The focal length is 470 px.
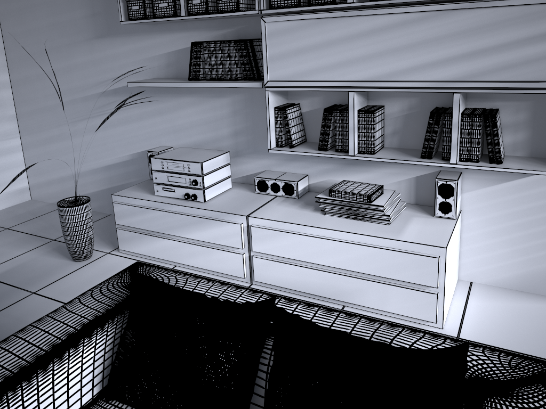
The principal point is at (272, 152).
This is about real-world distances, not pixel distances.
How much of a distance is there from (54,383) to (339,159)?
2041 mm

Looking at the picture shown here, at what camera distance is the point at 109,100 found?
3922mm

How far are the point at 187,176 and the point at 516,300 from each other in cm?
208

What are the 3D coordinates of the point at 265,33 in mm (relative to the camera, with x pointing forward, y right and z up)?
(2749, -45, 697)

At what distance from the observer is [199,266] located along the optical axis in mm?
3069

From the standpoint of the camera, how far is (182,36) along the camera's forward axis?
11.2ft

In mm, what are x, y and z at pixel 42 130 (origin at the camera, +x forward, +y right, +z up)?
(4428, -2168, 203)

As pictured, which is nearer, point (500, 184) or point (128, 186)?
point (500, 184)

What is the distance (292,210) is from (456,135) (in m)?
1.04

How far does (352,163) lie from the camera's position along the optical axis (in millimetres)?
3011

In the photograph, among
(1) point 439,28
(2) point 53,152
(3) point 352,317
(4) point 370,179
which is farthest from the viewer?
(2) point 53,152

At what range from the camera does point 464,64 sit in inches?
90.1

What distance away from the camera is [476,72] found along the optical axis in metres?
2.27

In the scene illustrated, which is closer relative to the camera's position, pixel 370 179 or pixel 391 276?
pixel 391 276

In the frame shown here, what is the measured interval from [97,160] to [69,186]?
53 centimetres

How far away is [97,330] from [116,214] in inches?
70.4

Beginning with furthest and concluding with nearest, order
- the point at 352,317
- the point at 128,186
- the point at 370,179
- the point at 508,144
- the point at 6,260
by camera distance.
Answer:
the point at 128,186, the point at 6,260, the point at 370,179, the point at 508,144, the point at 352,317

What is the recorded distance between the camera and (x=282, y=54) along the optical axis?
8.99 ft

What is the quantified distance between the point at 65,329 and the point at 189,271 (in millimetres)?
1546

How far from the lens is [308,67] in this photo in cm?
268

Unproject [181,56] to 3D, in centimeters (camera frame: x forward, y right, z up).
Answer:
(346, -68, 71)

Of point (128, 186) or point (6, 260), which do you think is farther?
point (128, 186)

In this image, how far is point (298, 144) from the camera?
9.86 feet
